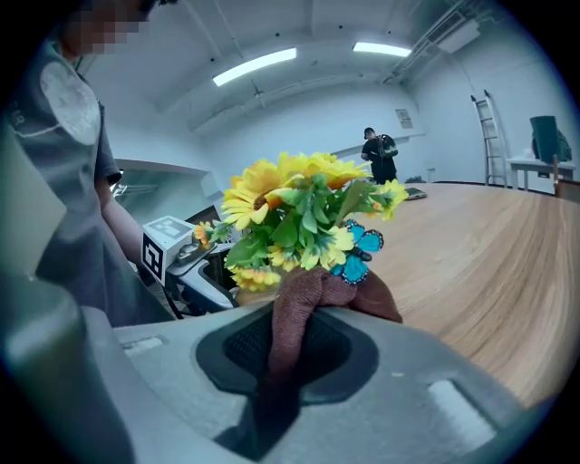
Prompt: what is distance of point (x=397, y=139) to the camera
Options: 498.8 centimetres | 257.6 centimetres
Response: 257.6 centimetres

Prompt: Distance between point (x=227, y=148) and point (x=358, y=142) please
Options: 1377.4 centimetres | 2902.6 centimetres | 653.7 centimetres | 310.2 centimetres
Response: 310.2 centimetres

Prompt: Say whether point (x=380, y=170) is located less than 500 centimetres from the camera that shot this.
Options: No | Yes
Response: Yes

